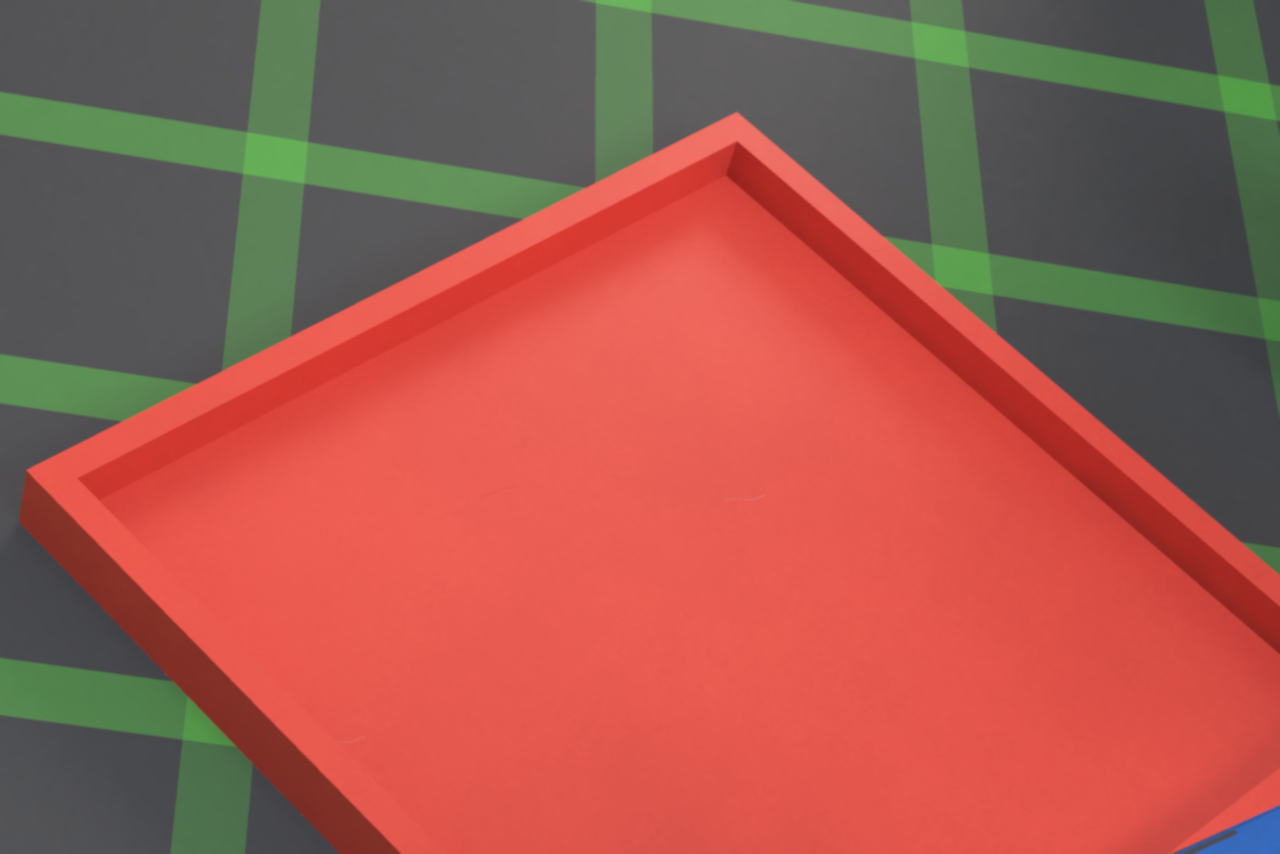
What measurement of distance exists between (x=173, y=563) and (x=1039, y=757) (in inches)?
4.65

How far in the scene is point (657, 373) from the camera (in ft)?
1.66

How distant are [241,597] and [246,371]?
3.5 centimetres

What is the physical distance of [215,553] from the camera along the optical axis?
1.526ft

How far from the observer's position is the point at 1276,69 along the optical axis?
594mm

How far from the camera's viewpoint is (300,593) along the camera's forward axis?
46.4 cm

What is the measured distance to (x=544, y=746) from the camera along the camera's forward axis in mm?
455

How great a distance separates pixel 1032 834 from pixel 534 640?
0.07 m

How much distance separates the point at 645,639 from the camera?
1.547 ft

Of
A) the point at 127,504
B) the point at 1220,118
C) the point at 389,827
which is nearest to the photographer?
the point at 389,827

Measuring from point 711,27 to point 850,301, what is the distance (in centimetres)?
6.5

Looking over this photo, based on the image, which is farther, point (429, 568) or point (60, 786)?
point (429, 568)

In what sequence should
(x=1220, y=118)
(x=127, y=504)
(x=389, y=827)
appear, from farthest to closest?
1. (x=1220, y=118)
2. (x=127, y=504)
3. (x=389, y=827)

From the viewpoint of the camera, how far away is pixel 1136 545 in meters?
0.51

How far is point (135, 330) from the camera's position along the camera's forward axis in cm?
49.4

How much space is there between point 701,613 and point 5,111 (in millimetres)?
130

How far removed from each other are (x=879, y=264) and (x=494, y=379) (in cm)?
6.3

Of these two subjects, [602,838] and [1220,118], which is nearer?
[602,838]

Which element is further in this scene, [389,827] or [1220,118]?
[1220,118]

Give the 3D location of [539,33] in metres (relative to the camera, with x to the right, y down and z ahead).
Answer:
(-0.016, -0.062, 0.557)

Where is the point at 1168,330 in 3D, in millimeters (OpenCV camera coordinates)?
(81, -15, 542)

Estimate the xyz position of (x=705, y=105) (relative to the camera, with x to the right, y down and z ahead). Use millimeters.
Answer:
(10, -50, 554)

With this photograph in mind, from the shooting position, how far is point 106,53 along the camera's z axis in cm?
53.1
